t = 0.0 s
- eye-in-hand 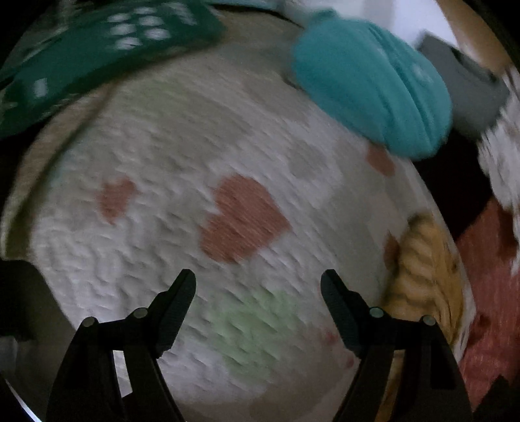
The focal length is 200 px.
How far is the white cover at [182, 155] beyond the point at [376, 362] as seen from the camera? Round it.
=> 14 centimetres.
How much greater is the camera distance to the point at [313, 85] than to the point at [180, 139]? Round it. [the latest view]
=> 8 centimetres.
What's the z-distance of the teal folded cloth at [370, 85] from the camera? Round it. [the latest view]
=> 23 centimetres.
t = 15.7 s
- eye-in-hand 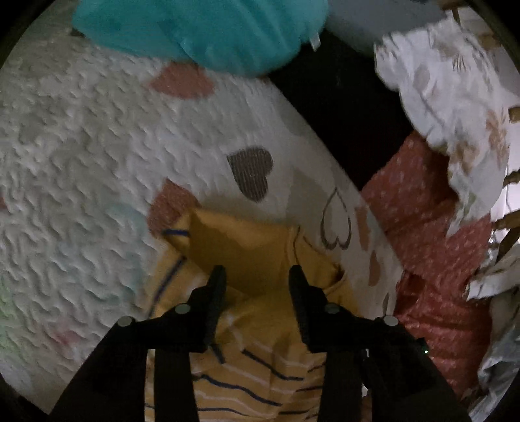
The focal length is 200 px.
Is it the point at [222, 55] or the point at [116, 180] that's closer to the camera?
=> The point at [116, 180].
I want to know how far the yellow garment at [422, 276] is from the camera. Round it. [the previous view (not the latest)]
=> 23 centimetres.
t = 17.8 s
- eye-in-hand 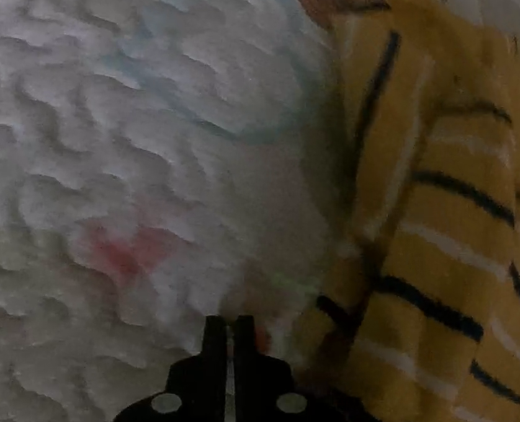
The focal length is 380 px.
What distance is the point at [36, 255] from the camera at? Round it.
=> 11 centimetres.
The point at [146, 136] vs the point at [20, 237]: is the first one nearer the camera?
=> No.
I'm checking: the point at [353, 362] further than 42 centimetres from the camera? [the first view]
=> No.
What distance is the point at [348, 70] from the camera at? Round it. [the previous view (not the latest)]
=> 28 centimetres.
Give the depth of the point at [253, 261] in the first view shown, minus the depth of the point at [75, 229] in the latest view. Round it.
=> 6 centimetres.
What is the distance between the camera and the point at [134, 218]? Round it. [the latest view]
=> 13 centimetres.
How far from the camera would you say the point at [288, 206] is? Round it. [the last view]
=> 15 centimetres.
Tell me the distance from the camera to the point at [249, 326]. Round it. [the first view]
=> 16 centimetres.
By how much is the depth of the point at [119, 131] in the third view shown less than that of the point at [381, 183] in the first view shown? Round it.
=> 18 centimetres.
